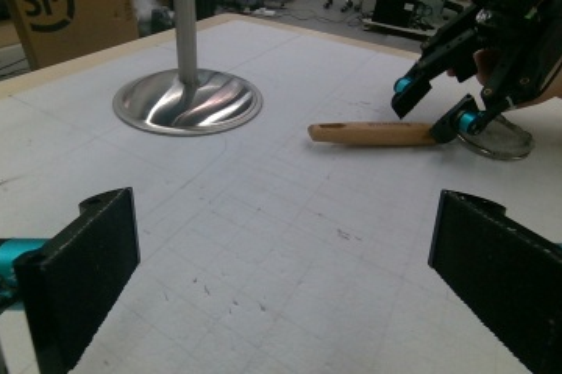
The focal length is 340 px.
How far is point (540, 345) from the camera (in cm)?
6.3
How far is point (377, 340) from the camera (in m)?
0.161
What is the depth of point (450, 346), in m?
0.161
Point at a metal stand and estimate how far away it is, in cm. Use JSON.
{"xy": [188, 102], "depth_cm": 32.5}
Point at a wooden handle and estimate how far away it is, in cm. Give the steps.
Pixel: (352, 133)
Edges: (309, 134), (430, 134)
Apparent size = 430 − 309 = 121 px
True size ≈ 10.7 cm
Depth = focal length × true size ÷ apparent size = 340 × 10.7 ÷ 121 = 30.1 cm
